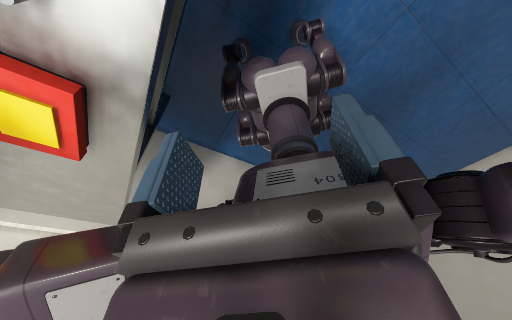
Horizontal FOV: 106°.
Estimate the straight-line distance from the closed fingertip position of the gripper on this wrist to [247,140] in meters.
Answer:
0.845

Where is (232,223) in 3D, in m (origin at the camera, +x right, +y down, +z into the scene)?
(-0.008, 0.022, 0.066)

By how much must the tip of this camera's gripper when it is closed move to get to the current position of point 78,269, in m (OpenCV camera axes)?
(-0.254, 0.172, 0.144)

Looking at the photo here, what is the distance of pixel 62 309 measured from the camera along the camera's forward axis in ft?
0.901

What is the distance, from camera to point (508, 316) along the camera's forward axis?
1.596 m

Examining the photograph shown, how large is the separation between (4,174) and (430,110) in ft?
7.700

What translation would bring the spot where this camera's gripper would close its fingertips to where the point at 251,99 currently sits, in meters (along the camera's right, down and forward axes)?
(-0.019, -0.229, 0.648)

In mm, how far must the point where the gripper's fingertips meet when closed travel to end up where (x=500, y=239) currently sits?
344

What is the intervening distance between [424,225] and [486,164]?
3008mm

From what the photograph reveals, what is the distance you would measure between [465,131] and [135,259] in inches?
99.98

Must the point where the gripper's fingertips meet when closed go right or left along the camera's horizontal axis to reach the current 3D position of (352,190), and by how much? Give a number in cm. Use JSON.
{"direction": "right", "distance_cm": 3.0}

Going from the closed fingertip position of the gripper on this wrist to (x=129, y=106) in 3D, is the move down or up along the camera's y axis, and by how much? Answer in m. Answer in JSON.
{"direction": "up", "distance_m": 0.091}

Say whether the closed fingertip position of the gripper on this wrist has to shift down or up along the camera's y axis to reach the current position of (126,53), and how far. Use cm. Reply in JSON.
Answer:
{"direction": "up", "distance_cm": 15.6}

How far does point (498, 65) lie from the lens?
4.196ft

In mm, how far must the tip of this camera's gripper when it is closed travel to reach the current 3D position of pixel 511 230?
307

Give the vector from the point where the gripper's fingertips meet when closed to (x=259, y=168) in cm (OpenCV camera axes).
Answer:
(0.7, 3.6, 32.9)

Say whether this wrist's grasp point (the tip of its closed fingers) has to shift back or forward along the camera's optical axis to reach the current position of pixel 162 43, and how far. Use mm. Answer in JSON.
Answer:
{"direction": "forward", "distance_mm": 201}

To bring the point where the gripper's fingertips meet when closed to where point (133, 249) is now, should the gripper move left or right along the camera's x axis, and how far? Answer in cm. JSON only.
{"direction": "left", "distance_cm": 4.5}

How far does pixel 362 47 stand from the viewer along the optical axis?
3.831ft

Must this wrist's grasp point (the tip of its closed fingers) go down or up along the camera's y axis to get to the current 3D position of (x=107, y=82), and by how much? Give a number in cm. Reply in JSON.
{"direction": "up", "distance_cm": 12.3}
